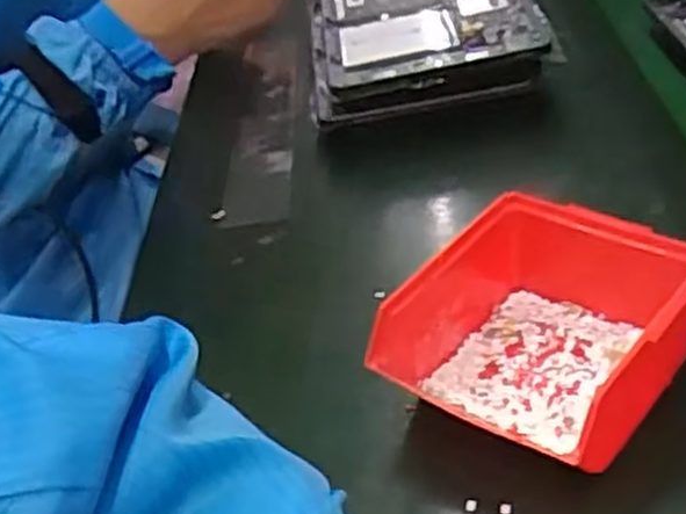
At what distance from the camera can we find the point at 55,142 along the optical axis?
23.19 inches

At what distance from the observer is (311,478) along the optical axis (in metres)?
0.33

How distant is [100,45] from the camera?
57.9 centimetres

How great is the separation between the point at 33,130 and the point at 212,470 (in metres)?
0.35

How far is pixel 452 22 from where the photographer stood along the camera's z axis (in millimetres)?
704

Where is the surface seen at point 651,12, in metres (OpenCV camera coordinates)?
(0.279, -0.219, 0.776)

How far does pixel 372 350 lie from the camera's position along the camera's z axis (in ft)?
1.38

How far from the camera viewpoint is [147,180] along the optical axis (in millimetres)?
830

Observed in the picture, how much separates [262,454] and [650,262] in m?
0.23

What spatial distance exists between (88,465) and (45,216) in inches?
20.19

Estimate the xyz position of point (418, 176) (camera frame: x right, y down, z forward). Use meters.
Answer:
(0.057, -0.058, 0.646)

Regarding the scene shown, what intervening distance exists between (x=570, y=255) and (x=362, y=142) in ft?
0.81

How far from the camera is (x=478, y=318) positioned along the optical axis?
0.49 metres

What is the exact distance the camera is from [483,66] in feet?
2.14

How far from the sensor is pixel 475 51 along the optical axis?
26.04 inches

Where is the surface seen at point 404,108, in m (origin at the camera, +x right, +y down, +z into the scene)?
(0.048, -0.110, 0.660)
